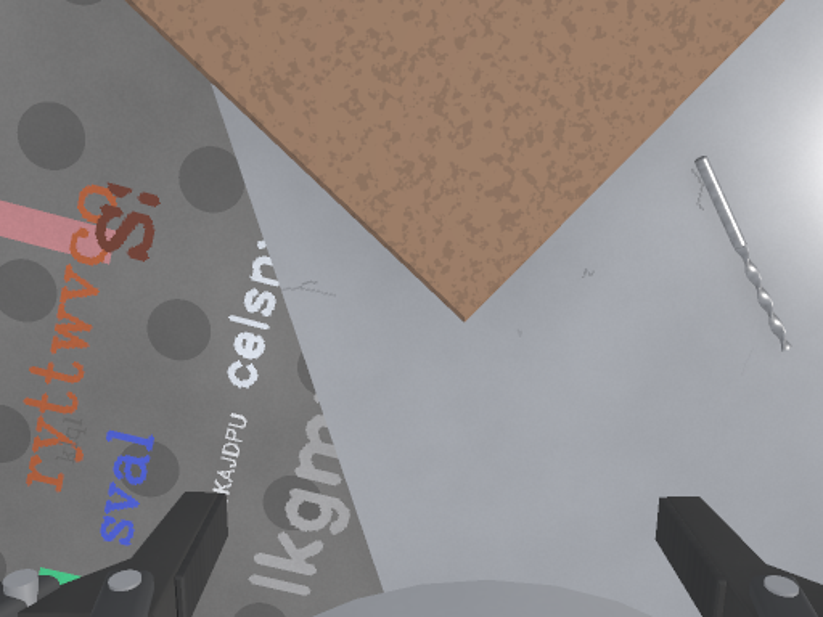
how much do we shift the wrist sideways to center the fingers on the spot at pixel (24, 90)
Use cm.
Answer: Left: 9.9 cm.
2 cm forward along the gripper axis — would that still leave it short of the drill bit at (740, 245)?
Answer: Yep.
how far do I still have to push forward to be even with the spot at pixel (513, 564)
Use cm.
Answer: 5.5 cm.
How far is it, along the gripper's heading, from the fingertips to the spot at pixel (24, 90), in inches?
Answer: 2.3 in.
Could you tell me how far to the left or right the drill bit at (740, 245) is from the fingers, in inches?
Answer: Right: 3.0 in.
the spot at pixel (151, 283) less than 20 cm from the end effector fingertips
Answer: Yep.
